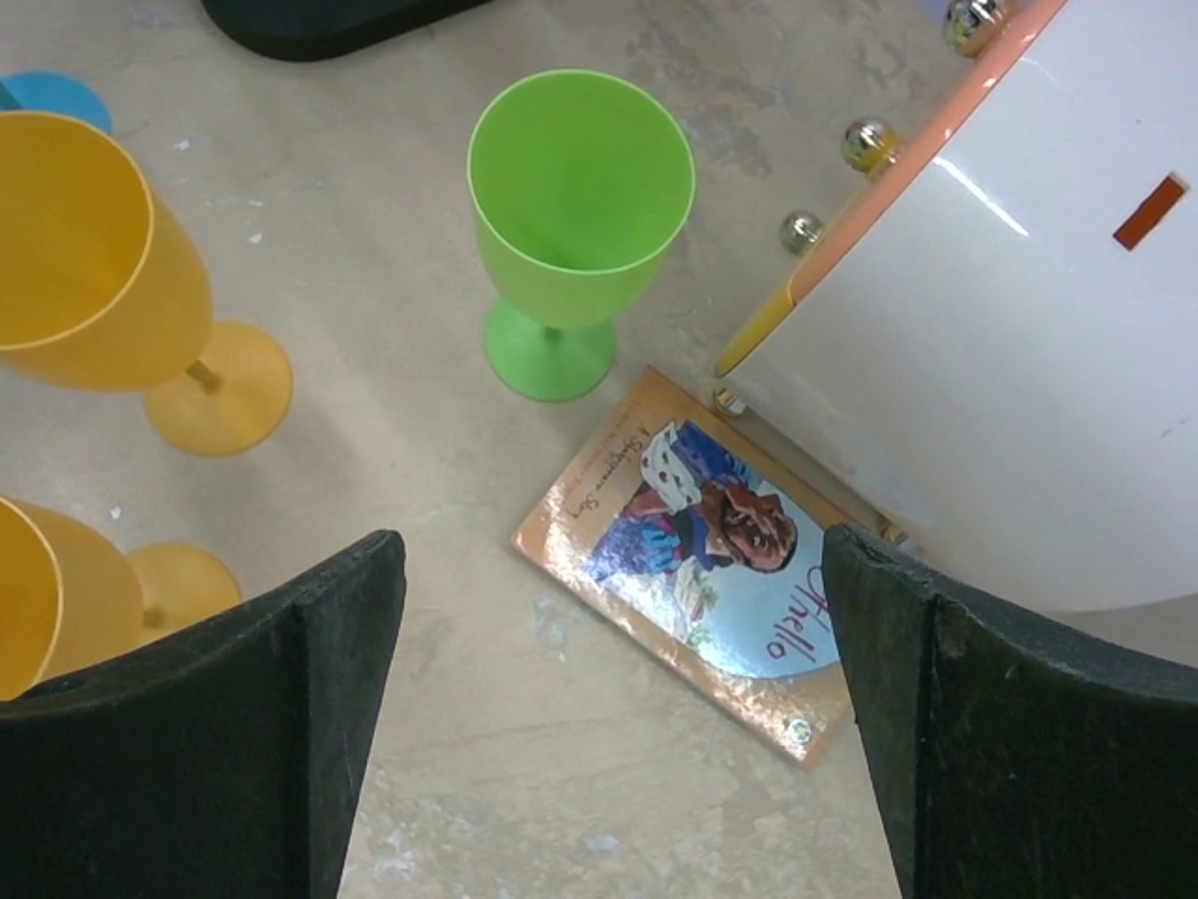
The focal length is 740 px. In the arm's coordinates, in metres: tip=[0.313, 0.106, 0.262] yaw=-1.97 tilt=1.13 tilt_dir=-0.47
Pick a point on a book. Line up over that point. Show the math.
Book: at (671, 523)
Going straight down, the gripper lands at: (539, 597)
Gap right in the image ≈ 0.070 m
Gap up in the image ≈ 0.040 m
Image right, in the arm's axes = (cos(yaw), sin(yaw)) = (cos(-1.97), sin(-1.97)) = (-0.389, -0.921)
Image up, in the arm's axes = (-sin(yaw), cos(yaw)) = (0.921, -0.389)
Move = gap right × image right + gap up × image up = 0.070 × (-0.389, -0.921) + 0.040 × (0.921, -0.389) = (0.010, -0.080) m
New position = tip + move = (0.313, 0.106) + (0.010, -0.080) = (0.323, 0.026) m
Distance to move = √(0.010² + (-0.080)²) = 0.081 m
Lined up to begin with (within 0.02 m)? 0.081 ≥ 0.02, so no
